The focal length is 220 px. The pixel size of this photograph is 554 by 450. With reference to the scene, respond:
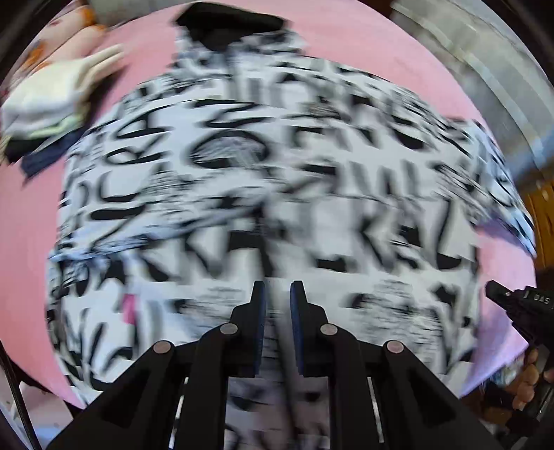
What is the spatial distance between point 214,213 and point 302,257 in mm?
99

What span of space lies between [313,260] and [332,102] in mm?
234

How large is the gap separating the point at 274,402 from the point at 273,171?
0.234 meters

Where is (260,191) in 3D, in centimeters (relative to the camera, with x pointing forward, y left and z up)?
(23.0, 1.8, 3.6)

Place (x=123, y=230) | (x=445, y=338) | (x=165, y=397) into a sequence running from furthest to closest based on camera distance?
1. (x=123, y=230)
2. (x=445, y=338)
3. (x=165, y=397)

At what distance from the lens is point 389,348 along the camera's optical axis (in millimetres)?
64

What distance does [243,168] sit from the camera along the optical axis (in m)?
0.239

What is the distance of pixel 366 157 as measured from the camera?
9.71 inches

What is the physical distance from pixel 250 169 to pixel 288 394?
0.759ft

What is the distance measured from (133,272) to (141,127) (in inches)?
8.51

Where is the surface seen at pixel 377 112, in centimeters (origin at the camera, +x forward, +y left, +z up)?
(26.2, -14.6, 16.5)

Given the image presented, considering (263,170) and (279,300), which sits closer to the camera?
(279,300)

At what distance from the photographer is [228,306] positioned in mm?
167

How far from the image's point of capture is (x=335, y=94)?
278 mm

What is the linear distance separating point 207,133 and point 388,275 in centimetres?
27.1

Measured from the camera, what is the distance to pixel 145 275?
19.5 centimetres

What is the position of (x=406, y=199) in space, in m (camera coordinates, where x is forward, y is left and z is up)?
(0.224, -0.153, 0.031)

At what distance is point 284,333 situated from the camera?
0.541 feet

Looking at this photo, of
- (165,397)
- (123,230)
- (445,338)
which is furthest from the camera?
(123,230)

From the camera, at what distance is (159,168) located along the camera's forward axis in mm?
239

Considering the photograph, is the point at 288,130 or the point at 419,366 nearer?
the point at 419,366

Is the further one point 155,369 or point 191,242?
point 191,242

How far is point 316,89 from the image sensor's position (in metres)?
0.285
